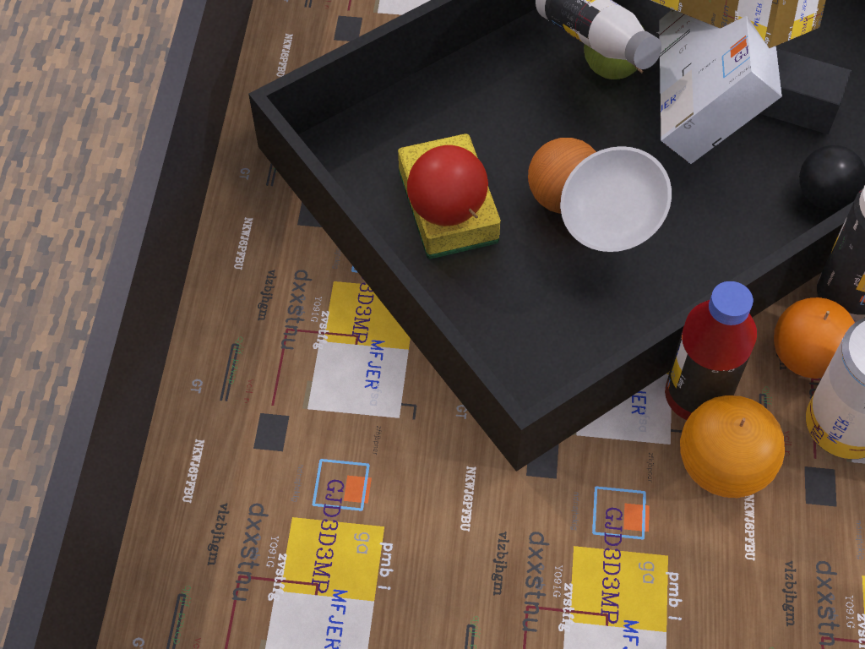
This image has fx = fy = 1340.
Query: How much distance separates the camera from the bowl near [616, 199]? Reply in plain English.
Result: 1.133 m.
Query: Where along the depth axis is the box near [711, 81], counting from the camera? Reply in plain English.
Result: About 1.142 m from the camera.
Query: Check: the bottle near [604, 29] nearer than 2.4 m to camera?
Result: Yes.
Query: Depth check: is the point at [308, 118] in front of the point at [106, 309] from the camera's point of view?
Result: No.
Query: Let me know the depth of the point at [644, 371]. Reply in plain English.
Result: Its depth is about 1.077 m.
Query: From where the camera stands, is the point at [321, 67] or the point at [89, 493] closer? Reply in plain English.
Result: The point at [89, 493] sits closer.
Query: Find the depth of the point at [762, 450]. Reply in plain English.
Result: 1.004 m, roughly.
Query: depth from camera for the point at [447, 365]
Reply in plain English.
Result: Depth: 1.082 m.
